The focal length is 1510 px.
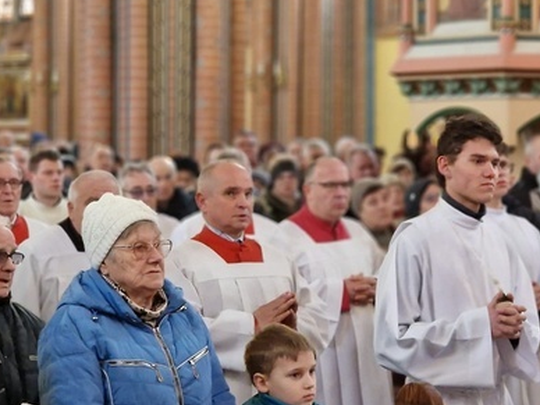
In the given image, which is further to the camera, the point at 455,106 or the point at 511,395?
the point at 455,106

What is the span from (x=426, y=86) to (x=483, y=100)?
19.5 inches

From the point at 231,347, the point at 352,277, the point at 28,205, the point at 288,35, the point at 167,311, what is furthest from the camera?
the point at 288,35

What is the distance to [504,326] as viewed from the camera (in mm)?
5138

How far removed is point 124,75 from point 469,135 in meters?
10.4

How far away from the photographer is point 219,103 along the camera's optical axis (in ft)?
51.3

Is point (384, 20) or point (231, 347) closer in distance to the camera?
point (231, 347)

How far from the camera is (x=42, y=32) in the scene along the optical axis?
23899 mm

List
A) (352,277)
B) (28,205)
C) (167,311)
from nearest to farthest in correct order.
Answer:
(167,311), (352,277), (28,205)

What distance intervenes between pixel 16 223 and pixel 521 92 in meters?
3.74

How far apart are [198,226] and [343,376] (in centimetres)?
95

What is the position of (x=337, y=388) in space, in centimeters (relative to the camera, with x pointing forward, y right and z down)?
(690, 31, 85)

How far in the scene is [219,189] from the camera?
5.85 m

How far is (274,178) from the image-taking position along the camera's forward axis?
9.57m

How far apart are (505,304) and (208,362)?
1.27 metres

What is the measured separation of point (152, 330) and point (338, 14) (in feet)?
52.8

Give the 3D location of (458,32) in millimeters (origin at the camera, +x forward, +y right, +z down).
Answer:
(9646, 1214, -1093)

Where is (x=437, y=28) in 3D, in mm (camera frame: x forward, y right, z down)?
(9814, 1098, -1139)

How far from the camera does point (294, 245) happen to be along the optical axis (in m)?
7.00

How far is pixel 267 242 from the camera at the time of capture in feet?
21.2

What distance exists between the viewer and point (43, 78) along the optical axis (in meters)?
23.7

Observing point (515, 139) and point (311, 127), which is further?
point (311, 127)

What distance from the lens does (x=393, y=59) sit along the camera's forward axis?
19.8m
